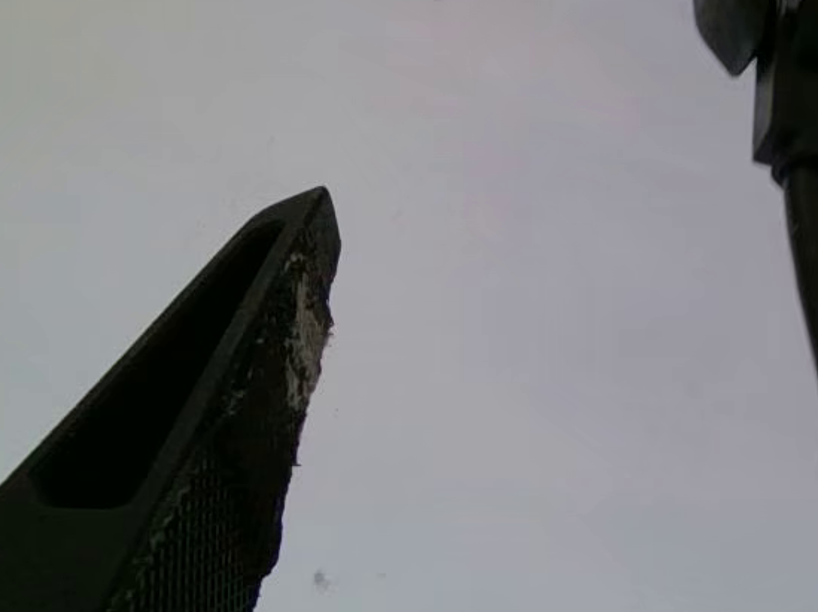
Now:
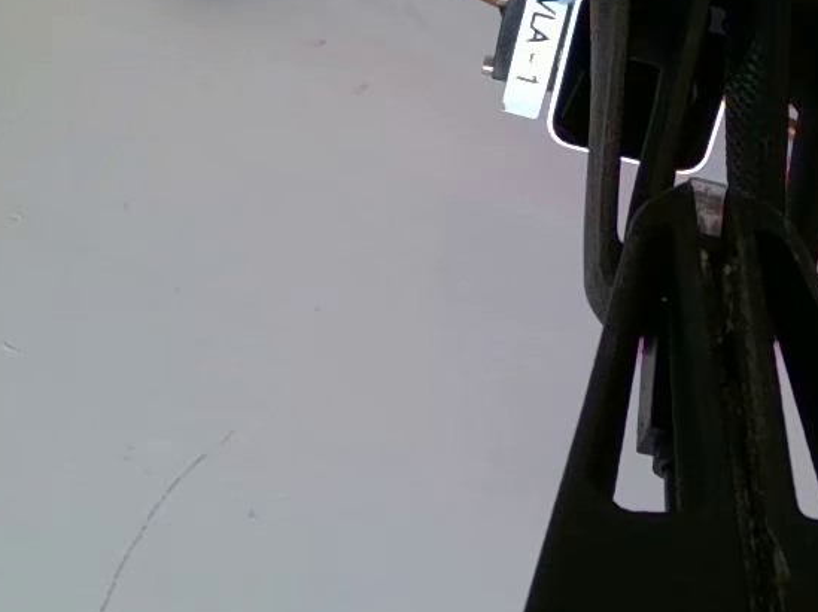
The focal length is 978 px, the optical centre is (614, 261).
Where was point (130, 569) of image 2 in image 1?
hidden
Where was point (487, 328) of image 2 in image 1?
[562, 237]
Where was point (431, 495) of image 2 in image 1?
[510, 395]
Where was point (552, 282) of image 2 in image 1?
[624, 194]
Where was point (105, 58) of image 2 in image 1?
out of view
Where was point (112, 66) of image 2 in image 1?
out of view
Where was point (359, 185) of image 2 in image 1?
[435, 95]
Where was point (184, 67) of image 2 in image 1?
out of view
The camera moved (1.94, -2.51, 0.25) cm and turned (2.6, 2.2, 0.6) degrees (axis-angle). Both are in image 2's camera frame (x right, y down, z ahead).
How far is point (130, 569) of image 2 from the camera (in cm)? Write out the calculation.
In image 1: hidden, so can't triangulate
Depth by eye ~ 40.3 cm
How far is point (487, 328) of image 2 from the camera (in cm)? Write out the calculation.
In image 1: (562, 237)
Lens distortion: small
Without the rotation = (562, 237) rotated by (-2.6, -2.2, -0.6) degrees = (524, 282)
Shift in y = 282 - 328 = -46 px
Pixels from centre = 282 - 261 = 21 px
Depth = (focal length * move down - pixels from centre * move ahead) / shift = (978 * (-2.51) - 21 * 0.25) / (-46) = (-2454.78 - 5.25) / (-46) = -2460.03 / (-46) = 53.5 cm
